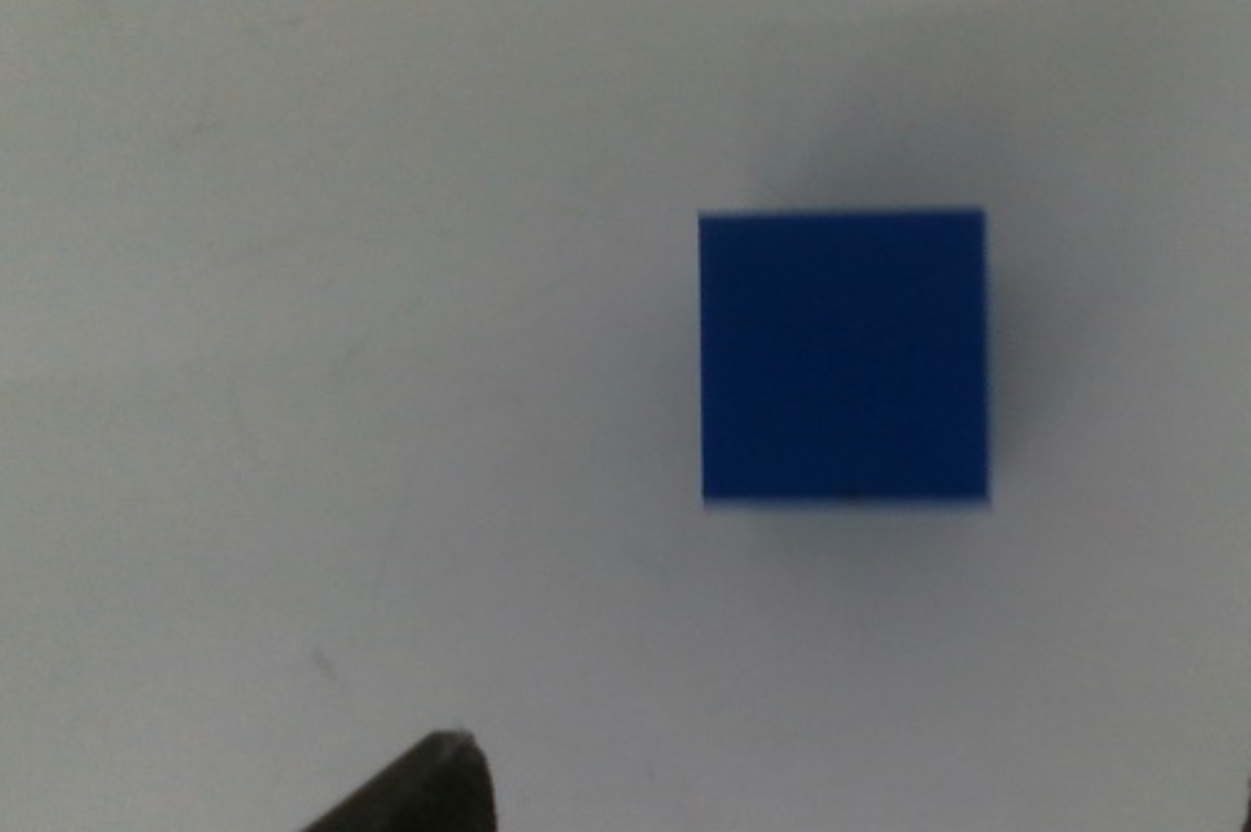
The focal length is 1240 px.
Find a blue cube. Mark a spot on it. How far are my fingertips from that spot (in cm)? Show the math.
Where the fingertips would meet: pixel (871, 820), depth ≈ 11.9 cm
Blue cube: pixel (841, 291), depth ≈ 21.8 cm
Forward = object depth - fingertip depth = 21.8 - 11.9 = 9.9 cm
Right of the fingertips ≈ 0.0 cm
Down from the fingertips ≈ -6.7 cm
Distance = sqrt(forward^2 + right^2 + down^2) = sqrt(9.9^2 + 0.0^2 + (-6.7)^2) = 12.0 cm
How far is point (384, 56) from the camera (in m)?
0.277
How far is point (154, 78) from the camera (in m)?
0.280
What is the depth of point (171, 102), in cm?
28.0
